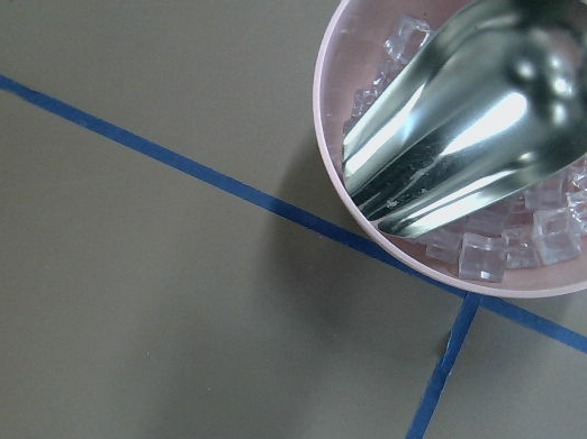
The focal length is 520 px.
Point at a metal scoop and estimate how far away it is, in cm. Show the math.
Position in the image: (482, 113)
Endpoints: (438, 32), (569, 163)
Apparent span = √((569 − 438)² + (163 − 32)²) = 185 px
True span ≈ 9.7 cm
Depth = focal length × true span ÷ apparent span = 520 × 9.7 ÷ 185 = 27.3 cm
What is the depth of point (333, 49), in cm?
27.4
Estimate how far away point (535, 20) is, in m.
0.27
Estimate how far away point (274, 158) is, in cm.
35.4
